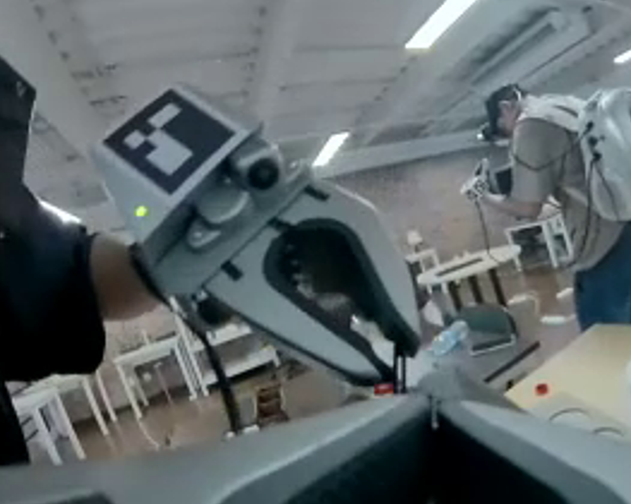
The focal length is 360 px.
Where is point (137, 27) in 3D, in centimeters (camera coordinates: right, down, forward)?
(-135.5, -152.1, 234.8)

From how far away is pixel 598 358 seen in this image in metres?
0.758

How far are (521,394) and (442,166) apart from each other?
188.69 inches

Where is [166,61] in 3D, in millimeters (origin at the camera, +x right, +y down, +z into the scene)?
(-1310, -1522, 2856)

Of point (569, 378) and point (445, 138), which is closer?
point (569, 378)

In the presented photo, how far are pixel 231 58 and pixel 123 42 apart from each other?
0.958 m

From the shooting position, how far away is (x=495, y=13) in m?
2.577

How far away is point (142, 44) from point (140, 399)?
410.6cm

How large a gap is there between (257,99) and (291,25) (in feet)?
4.009

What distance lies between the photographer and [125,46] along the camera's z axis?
8.262 ft

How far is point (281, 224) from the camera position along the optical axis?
0.655 feet

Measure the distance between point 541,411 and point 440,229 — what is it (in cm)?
470.9

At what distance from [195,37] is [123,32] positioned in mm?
548

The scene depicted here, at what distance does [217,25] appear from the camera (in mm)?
2566

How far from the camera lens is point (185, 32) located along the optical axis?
2.564m

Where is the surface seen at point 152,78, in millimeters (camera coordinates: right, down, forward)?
(-1502, -1463, 3049)

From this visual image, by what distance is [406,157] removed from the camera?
5.113m

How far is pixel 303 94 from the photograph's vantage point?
4.203 m

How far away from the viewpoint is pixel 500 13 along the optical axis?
8.337 feet
